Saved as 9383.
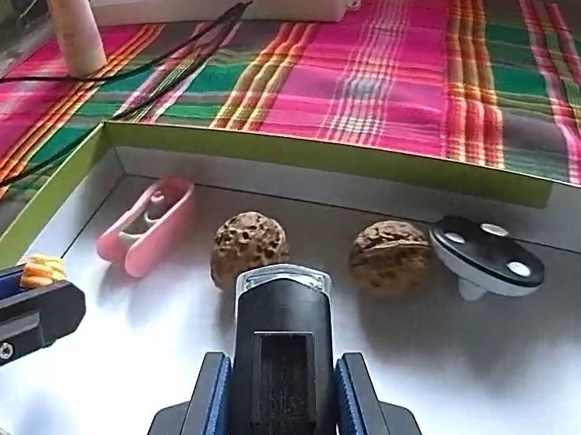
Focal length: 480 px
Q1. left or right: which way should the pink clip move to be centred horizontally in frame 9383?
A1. right

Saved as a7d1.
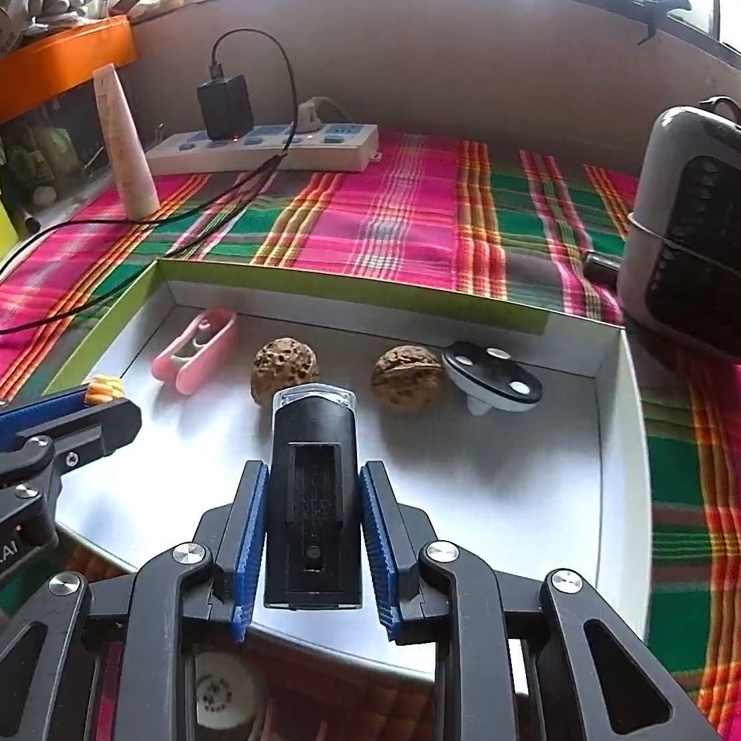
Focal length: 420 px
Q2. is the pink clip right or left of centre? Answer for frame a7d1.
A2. left

